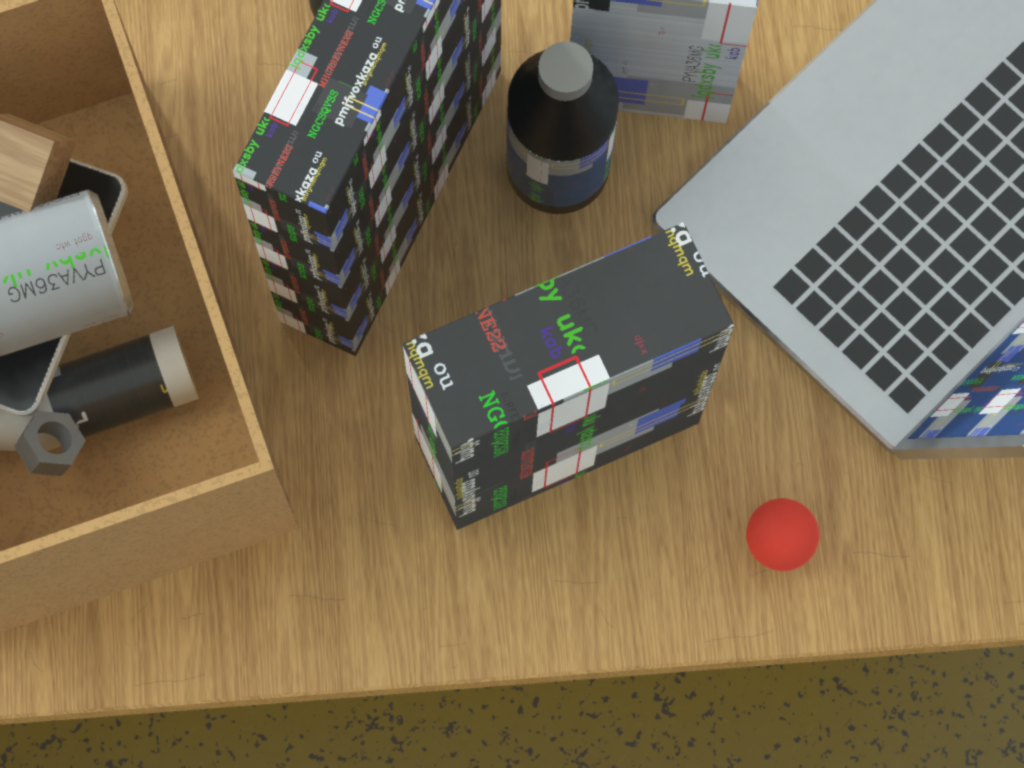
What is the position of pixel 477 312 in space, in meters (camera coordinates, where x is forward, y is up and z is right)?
(1.244, 0.037, -0.018)

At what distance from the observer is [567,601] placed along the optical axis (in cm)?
143.2

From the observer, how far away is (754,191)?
148.3cm

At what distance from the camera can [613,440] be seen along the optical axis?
1.392 m

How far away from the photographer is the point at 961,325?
1462mm

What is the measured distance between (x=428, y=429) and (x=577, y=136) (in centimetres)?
19.1

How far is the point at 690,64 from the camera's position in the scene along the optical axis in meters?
1.419

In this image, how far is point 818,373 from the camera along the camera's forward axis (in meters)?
1.455

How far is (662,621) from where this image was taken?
1430mm

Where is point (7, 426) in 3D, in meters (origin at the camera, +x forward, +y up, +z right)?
(1.412, -0.025, -0.293)

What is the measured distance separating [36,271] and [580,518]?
1.151ft

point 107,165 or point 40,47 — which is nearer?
point 40,47

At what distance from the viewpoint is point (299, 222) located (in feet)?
4.055

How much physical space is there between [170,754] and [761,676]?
53.4 centimetres

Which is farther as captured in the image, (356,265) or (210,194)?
(210,194)

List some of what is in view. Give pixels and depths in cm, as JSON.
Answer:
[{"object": "ball", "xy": [782, 534], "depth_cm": 140.0}, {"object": "bottle", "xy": [560, 128], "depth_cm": 136.8}]

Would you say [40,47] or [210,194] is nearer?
[40,47]

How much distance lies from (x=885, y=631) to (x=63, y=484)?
494mm
